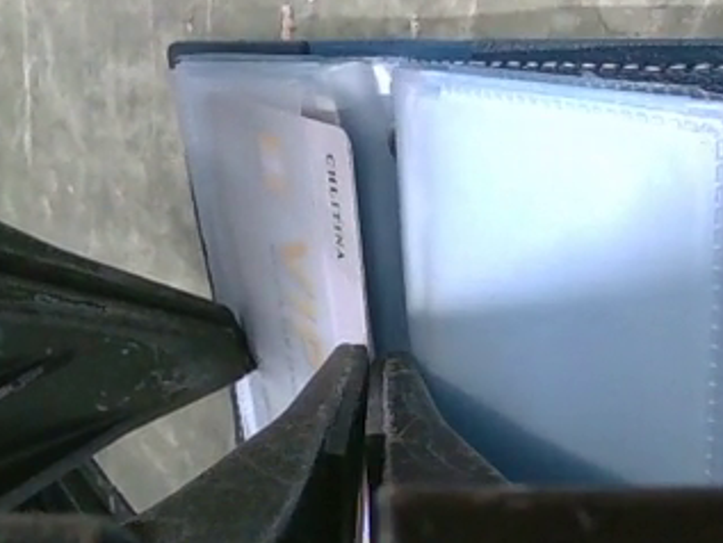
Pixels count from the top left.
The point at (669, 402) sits 3.9 in from the camera.
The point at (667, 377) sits 3.9 in from the camera.
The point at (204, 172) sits 7.7 in from the camera.
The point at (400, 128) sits 5.3 in from the camera.
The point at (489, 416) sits 5.1 in from the camera.
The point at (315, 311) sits 6.5 in from the camera.
